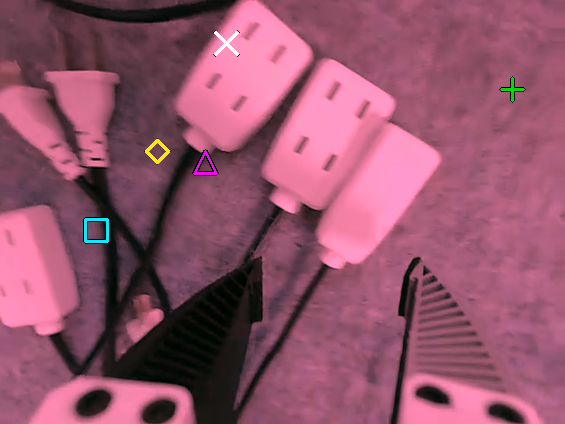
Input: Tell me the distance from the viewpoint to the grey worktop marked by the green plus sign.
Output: From the lens, the grey worktop marked by the green plus sign is about 5.8 inches away.
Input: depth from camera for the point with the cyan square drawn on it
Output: The point with the cyan square drawn on it appears at a camera distance of 7.2 inches.
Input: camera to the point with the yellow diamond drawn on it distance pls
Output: From the lens, the point with the yellow diamond drawn on it is about 6.8 inches away.
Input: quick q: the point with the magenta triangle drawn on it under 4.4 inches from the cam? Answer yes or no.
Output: No
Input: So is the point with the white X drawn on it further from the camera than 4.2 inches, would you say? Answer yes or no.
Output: Yes
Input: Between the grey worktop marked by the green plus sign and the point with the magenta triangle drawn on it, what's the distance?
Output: As the crow flies, the grey worktop marked by the green plus sign to the point with the magenta triangle drawn on it is 4.8 inches.
